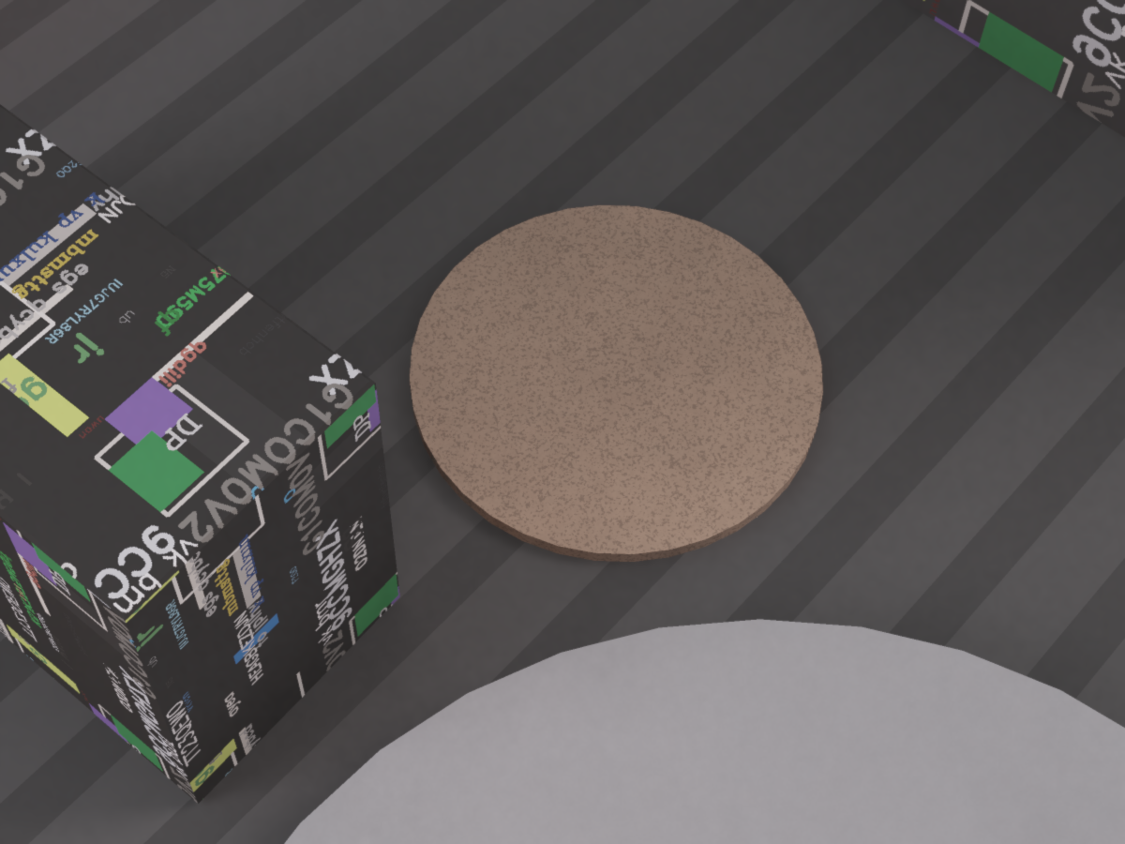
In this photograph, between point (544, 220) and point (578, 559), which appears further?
point (544, 220)

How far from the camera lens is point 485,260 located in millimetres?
504

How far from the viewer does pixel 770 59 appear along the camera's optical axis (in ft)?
1.794

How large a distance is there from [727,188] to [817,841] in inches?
7.26

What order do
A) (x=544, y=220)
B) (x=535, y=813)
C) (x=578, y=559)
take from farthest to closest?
(x=544, y=220)
(x=578, y=559)
(x=535, y=813)

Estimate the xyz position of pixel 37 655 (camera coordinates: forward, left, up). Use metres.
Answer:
(0.438, 0.118, -0.052)

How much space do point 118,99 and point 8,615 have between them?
0.169 m

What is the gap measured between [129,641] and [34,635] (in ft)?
0.239

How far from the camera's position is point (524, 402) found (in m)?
0.482

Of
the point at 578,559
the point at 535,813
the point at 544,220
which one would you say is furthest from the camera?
the point at 544,220

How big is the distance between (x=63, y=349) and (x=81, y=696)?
0.316 ft

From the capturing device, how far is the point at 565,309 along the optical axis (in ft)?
1.629

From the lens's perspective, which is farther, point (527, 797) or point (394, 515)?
point (394, 515)

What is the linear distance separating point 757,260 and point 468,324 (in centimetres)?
7.8

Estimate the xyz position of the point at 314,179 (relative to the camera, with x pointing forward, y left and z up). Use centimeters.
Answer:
(52.1, 6.7, 6.5)

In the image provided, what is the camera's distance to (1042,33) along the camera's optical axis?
1.736 ft

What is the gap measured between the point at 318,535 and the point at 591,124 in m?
0.181

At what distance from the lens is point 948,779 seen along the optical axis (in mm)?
424

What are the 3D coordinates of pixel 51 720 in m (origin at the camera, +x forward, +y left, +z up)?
(0.440, 0.116, -0.068)

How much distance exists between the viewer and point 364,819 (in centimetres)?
41.1

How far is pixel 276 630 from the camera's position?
408 millimetres

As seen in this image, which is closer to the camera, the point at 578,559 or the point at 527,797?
the point at 527,797

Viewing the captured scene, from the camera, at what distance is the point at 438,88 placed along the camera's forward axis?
53.9 centimetres
